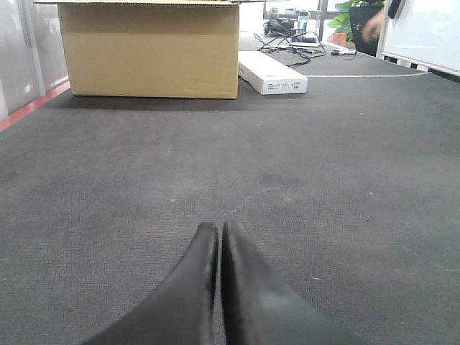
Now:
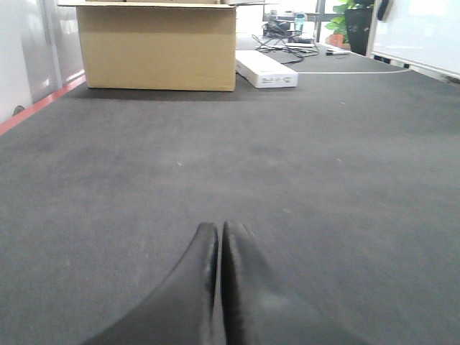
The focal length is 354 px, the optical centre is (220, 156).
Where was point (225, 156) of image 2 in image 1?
[229, 187]
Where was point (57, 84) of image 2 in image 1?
[39, 90]
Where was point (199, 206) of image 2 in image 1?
hidden
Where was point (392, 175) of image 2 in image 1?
[440, 216]
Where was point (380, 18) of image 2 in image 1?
[392, 16]
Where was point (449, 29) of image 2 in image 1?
out of view
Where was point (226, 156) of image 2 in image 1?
[230, 187]
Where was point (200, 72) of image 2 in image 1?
[198, 77]
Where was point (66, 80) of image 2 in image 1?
[50, 85]
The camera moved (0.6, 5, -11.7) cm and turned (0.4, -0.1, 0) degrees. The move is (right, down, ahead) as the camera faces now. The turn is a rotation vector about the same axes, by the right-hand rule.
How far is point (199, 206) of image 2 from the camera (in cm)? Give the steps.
Same point in image 1: hidden, so can't triangulate
Depth by eye ≈ 47.2 cm
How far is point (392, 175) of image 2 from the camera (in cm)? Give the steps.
Same point in image 1: (440, 216)
Lens distortion: small
Corrected for the turn = (440, 216) rotated by (-0.4, 0.1, 0) degrees = (441, 219)
Shift in x = 441 - 392 = 49 px
Pixels from centre = 441 - 220 = 221 px
Depth = (focal length × move right - pixels from centre × move ahead) / shift = (354 × 0.6 - 221 × (-11.7)) / 49 = (212.4 - (-2585.7)) / 49 = 2798.1 / 49 = 57.1 cm
